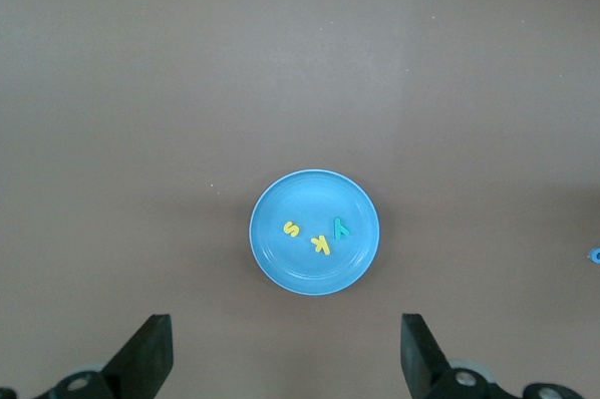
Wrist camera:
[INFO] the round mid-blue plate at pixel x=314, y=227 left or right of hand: right
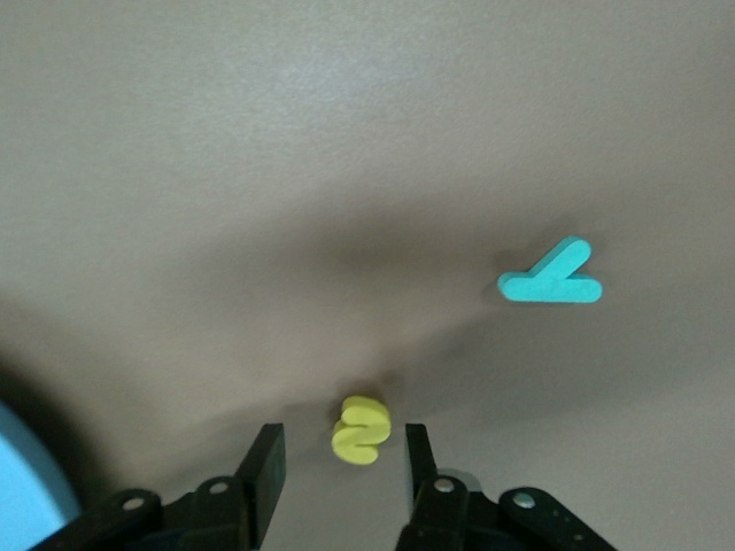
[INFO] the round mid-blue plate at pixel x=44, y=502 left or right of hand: left
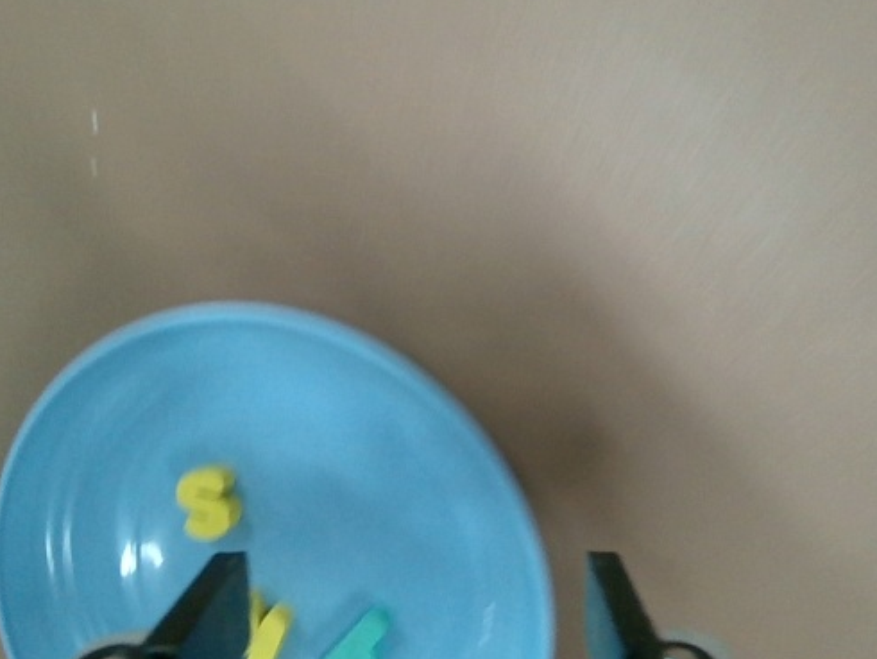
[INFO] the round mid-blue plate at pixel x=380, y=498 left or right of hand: left
